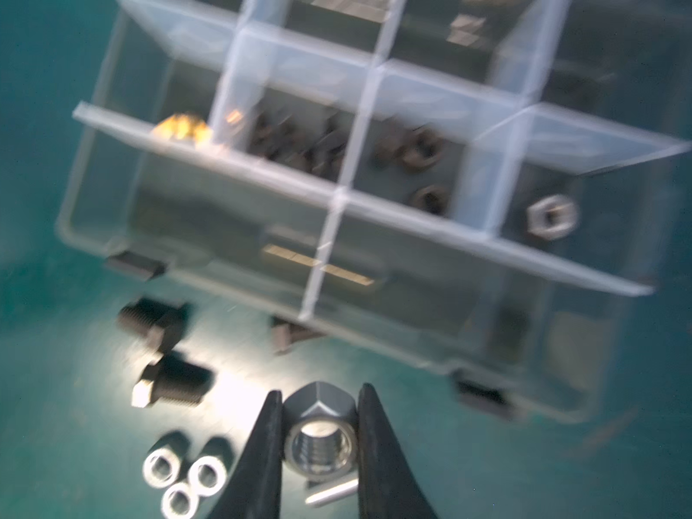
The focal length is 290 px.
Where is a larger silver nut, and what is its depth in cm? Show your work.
Location: (318, 411)
Edges: (320, 381), (320, 481)
Size in the image = 481 - 381 = 100 px
Real size ~ 2.9 cm
Depth = focal length * real size / size in the image = 290 * 2.9 / 100 = 8.4 cm
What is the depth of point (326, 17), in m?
0.201
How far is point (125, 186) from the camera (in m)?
0.210
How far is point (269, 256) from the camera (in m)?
0.202
